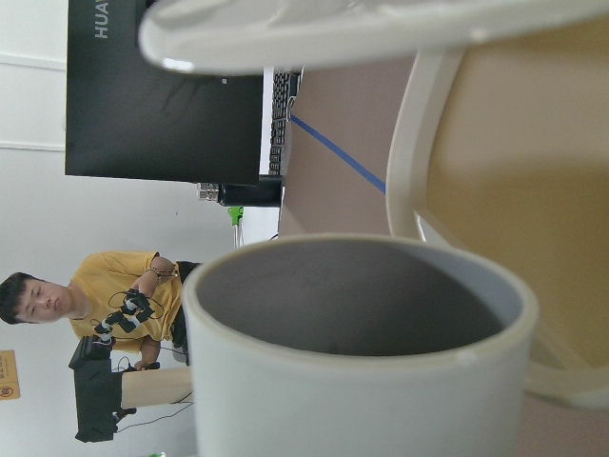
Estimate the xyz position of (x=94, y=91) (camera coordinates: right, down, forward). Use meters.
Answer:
(-0.332, -0.213, 0.692)

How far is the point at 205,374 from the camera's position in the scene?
8.8 centimetres

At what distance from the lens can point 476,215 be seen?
0.612 ft

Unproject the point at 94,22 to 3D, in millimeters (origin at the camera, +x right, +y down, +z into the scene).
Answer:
(-330, -320, 686)

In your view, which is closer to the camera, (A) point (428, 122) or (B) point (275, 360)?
(B) point (275, 360)

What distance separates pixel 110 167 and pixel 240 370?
70.9 cm

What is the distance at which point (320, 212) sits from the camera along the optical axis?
0.621m

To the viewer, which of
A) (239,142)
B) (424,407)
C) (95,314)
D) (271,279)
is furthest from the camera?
(95,314)

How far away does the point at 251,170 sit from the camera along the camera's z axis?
2.640 feet

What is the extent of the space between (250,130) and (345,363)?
2.485ft

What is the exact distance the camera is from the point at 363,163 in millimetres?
504

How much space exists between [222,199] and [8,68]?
1.950m

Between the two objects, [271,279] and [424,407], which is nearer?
[424,407]

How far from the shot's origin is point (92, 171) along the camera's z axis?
69.9 centimetres

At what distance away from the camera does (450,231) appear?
0.179 meters

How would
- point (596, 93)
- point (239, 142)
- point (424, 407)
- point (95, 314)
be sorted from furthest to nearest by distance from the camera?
1. point (95, 314)
2. point (239, 142)
3. point (596, 93)
4. point (424, 407)

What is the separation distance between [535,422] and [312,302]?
23.0cm

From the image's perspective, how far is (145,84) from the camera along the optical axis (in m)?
0.718

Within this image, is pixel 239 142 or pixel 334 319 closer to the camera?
pixel 334 319

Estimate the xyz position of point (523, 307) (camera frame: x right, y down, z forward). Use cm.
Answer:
(5.0, 1.8, 10.0)

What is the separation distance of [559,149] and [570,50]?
0.040 metres

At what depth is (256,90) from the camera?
793mm

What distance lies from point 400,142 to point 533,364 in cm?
9.8
